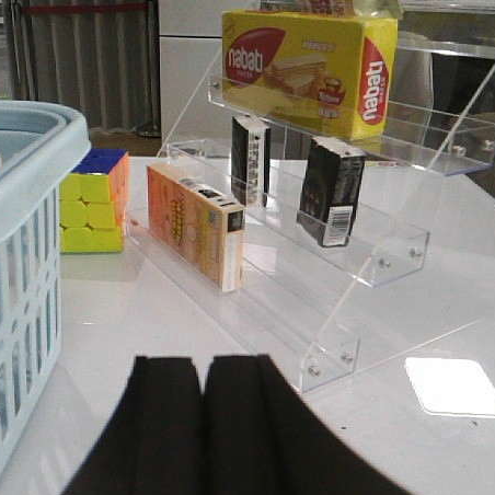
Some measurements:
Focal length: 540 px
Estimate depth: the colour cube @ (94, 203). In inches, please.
21.7 inches from the camera.

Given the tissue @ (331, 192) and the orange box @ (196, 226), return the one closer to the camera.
the tissue

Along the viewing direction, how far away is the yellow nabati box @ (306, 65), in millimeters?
About 463 millimeters.

